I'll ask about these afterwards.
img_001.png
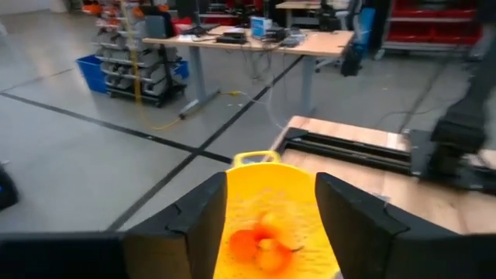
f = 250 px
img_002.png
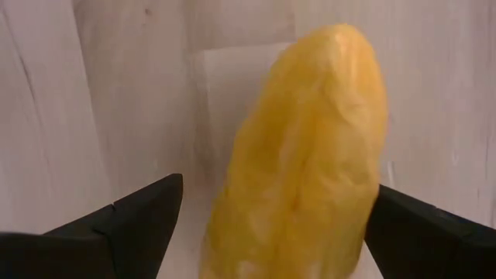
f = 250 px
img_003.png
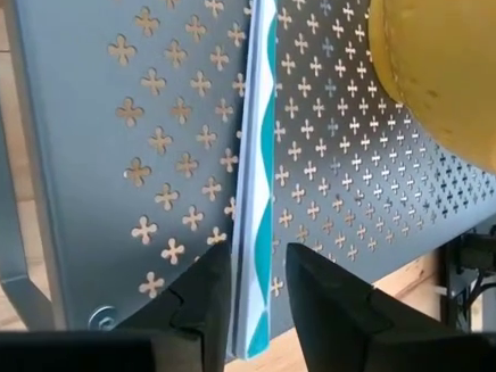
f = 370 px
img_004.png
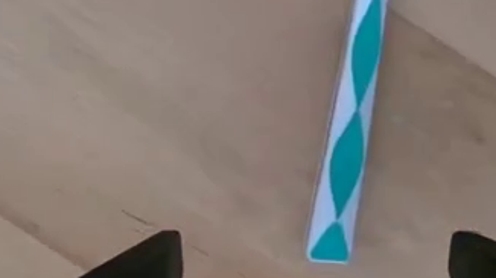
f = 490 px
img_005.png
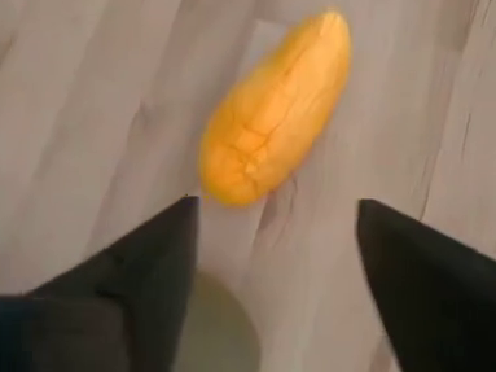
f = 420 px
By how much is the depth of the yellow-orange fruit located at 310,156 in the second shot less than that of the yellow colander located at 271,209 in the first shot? 22.0 cm
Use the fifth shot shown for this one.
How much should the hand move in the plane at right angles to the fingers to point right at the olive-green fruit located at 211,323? 3.0 cm left, 12.3 cm down
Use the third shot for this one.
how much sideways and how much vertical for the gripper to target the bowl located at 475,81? 5.7 cm right, 5.1 cm up
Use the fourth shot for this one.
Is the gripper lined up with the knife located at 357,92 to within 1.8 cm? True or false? false
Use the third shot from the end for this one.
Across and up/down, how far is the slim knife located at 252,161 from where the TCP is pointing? 0.2 cm left, 2.7 cm up
